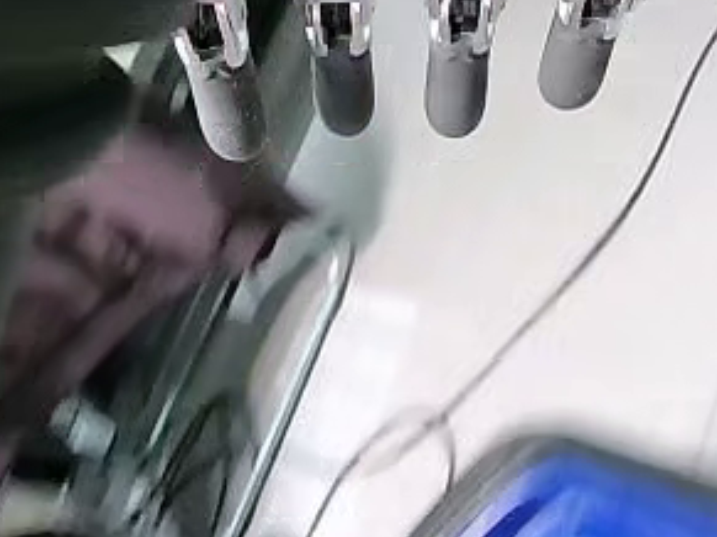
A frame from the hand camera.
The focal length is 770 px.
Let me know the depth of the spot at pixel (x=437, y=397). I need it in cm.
about 91.9 cm
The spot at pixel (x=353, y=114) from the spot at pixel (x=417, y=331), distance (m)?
about 0.829 m
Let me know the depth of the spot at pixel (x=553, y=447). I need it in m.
about 0.260 m
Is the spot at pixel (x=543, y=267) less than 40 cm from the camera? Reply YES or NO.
NO
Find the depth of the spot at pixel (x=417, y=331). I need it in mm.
about 1005 mm
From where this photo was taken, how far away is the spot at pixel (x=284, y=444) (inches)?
about 45.5 in
